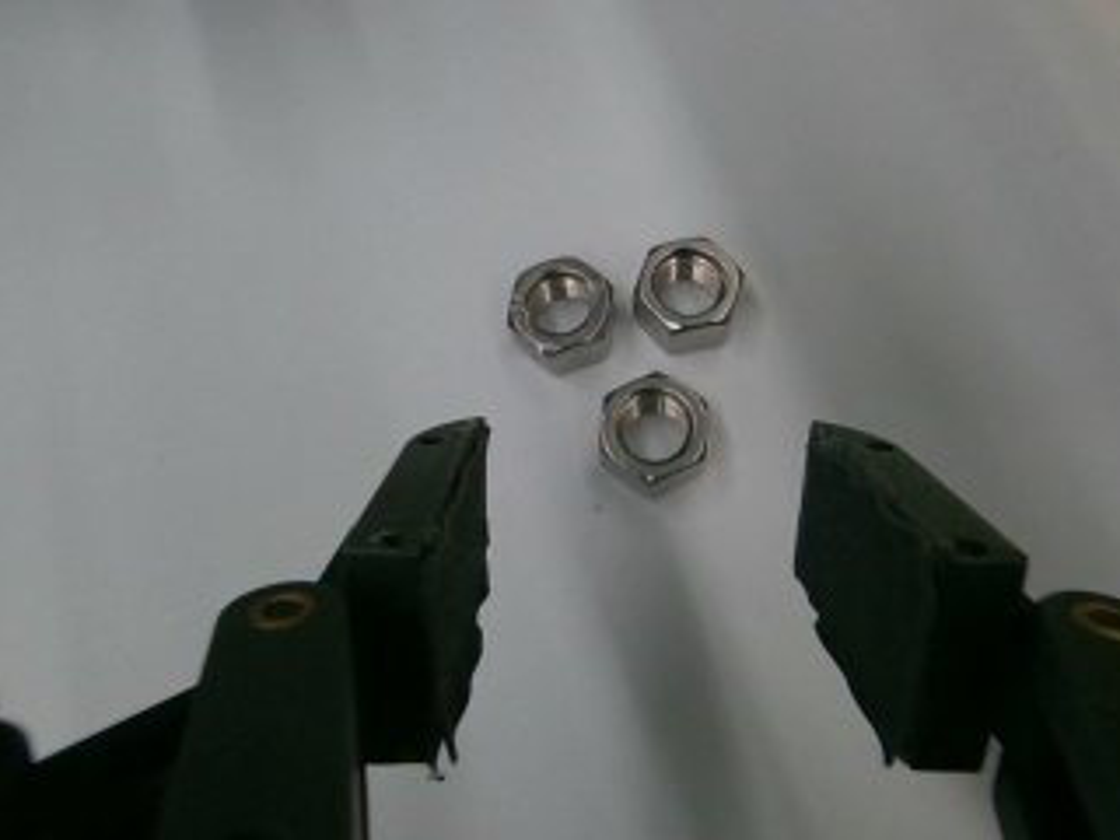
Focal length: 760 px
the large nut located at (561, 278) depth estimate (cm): 16.5
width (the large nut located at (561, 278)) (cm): 2.2
